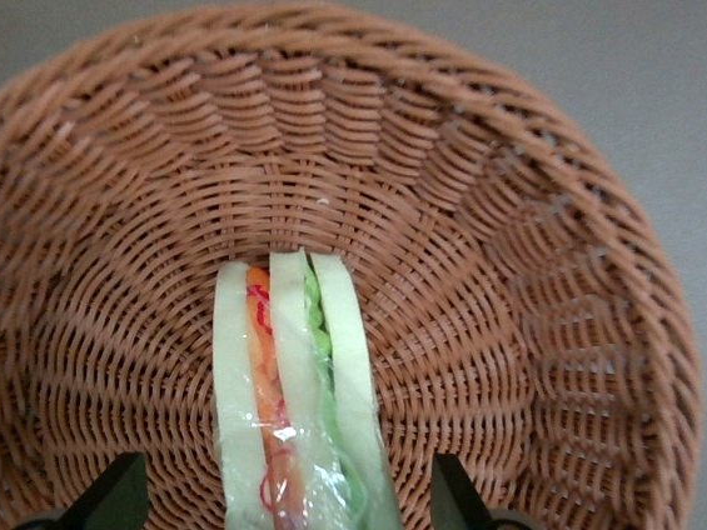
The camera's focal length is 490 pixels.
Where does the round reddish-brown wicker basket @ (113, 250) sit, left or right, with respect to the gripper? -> The lateral correction needed for the round reddish-brown wicker basket @ (113, 250) is to the left.
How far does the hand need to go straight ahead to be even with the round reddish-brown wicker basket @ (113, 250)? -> Only counting the approach direction, the round reddish-brown wicker basket @ (113, 250) is forward of the fingertip plane by 0.052 m.
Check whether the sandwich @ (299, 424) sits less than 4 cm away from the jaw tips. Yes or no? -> Yes.
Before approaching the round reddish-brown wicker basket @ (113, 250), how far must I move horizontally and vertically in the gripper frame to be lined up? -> Aligning the claw with the round reddish-brown wicker basket @ (113, 250) in the end effector's frame takes 0.078 m to the left and 0.068 m up.
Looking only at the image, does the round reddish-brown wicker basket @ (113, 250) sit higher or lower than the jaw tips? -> In the image, the round reddish-brown wicker basket @ (113, 250) appears higher than the jaw tips.
